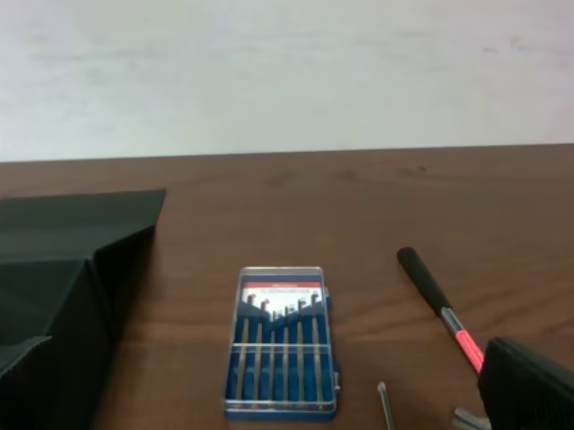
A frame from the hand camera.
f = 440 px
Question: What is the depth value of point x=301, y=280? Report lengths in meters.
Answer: 0.375 meters

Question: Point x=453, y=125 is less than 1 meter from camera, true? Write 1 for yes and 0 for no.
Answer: 1

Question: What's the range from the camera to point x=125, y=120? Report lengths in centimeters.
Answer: 56.9 centimeters

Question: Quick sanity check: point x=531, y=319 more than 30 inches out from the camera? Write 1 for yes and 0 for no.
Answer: 0

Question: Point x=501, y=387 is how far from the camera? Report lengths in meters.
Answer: 0.090 meters

